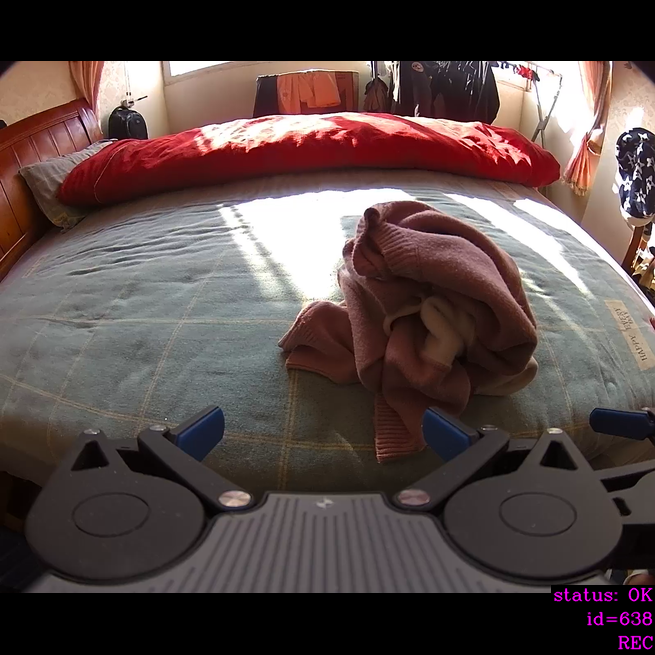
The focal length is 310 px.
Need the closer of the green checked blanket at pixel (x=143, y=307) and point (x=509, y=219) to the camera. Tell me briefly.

The closer one is the green checked blanket at pixel (x=143, y=307).

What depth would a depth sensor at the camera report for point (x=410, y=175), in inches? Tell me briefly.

Approximately 29.5 in.

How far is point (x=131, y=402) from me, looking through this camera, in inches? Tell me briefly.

I'd say 11.2 in.

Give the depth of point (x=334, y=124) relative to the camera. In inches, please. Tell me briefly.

Close to 31.1 in.

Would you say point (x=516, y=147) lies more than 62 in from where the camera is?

No

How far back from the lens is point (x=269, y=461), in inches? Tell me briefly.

It's roughly 9.9 in from the lens.

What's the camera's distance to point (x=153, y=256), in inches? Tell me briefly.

Depth: 19.8 in.

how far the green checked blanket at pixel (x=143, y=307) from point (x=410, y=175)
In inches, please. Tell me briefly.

That's roughly 29.2 in.

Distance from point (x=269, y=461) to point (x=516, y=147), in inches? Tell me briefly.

Around 46.4 in.

